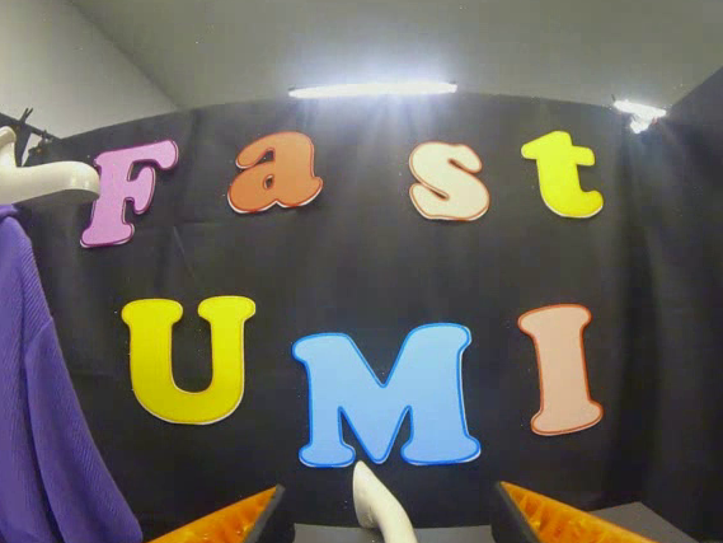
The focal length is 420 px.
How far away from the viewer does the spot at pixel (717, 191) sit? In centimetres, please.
Maybe 54.3 cm.

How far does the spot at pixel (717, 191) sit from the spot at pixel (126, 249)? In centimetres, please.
Straight line: 126.6 cm.

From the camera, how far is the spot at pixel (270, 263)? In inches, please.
The spot at pixel (270, 263) sits about 34.6 in away.

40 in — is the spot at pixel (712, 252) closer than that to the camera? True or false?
true

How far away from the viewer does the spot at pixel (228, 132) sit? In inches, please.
Close to 39.3 in.

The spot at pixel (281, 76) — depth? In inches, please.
Roughly 102.8 in.

